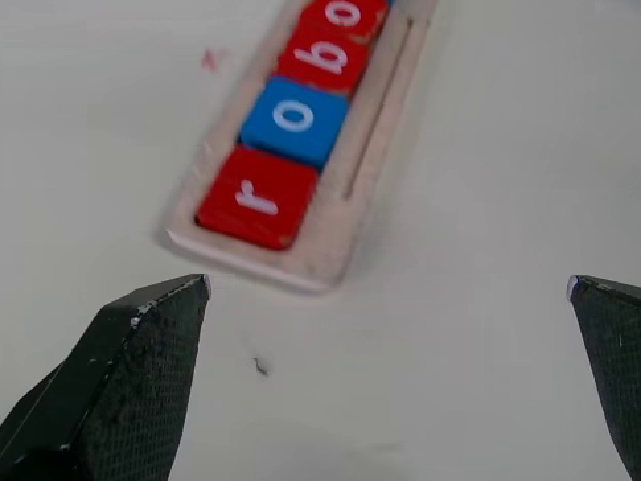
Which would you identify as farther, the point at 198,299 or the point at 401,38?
the point at 401,38

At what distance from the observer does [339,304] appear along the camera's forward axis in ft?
0.519

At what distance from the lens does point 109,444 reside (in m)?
0.062

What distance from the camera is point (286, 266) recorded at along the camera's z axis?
160 mm

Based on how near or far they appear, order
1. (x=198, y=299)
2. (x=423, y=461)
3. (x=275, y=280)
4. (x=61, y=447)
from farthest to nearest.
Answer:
1. (x=275, y=280)
2. (x=423, y=461)
3. (x=198, y=299)
4. (x=61, y=447)

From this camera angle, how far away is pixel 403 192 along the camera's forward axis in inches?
7.18

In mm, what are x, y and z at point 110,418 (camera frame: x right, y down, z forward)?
(-25, 22, 63)

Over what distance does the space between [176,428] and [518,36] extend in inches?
8.79

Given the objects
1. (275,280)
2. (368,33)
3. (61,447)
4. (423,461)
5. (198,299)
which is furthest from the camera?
(368,33)

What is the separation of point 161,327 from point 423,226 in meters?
0.114

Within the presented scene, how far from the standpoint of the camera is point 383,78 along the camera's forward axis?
0.207 m

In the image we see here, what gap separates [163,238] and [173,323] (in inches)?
3.27

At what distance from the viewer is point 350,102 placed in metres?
0.196

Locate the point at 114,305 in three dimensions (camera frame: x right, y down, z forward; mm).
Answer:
(-30, 10, 76)

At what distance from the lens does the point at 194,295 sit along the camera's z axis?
0.309ft

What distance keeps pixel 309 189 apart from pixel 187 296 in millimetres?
86

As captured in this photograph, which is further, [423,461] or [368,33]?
[368,33]

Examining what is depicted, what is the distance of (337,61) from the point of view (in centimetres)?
20.1

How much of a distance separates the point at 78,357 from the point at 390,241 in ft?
0.389

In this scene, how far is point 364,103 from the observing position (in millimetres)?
197

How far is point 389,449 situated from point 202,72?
0.486 feet

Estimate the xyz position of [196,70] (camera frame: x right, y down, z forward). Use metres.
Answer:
(-0.046, -0.064, 0.199)

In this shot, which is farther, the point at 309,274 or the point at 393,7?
the point at 393,7
